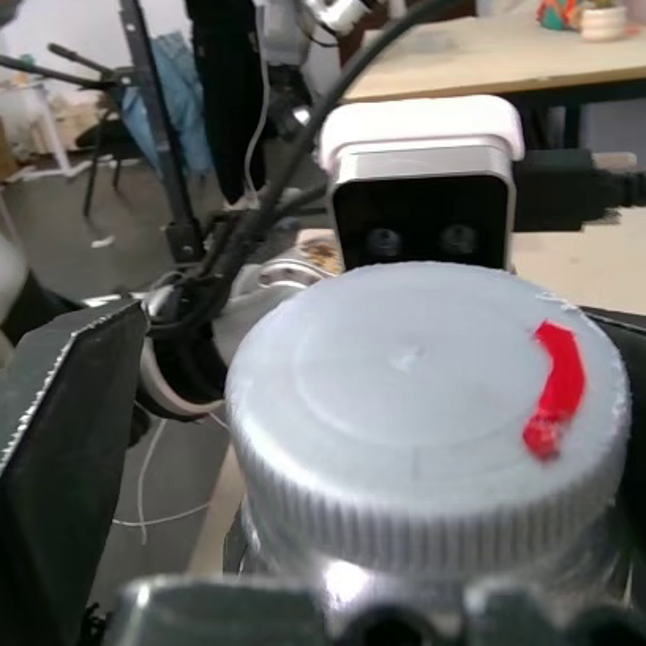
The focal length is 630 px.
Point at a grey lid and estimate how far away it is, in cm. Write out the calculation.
Position in the image: (383, 392)
Endpoints: (231, 418), (627, 418)
Span in pixels = 627 - 231 = 396 px
True span ~ 4.5 cm
Depth = focal length * true span / span in pixels = 630 * 4.5 / 396 = 7.2 cm
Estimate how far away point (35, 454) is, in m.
0.062
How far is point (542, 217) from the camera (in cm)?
15.4
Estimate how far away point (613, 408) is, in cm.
6.9
